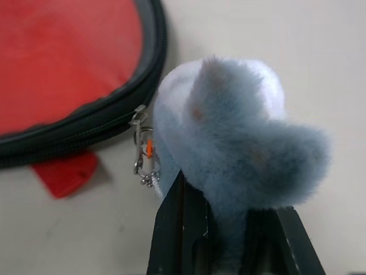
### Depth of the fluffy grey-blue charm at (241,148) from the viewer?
About 5.7 centimetres.

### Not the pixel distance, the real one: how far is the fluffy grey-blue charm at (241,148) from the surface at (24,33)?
I'd say 14.7 centimetres.

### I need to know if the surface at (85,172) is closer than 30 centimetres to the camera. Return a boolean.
true

